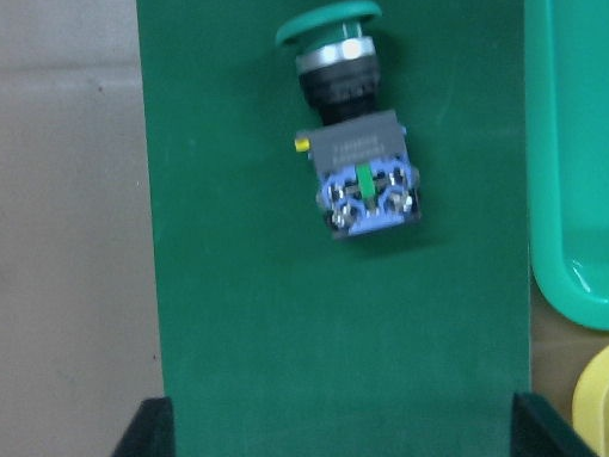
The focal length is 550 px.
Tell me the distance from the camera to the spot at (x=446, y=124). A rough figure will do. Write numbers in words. two hundred ten millimetres
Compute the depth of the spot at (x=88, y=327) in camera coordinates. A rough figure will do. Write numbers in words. three hundred nine millimetres
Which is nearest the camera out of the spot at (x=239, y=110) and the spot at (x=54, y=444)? the spot at (x=239, y=110)
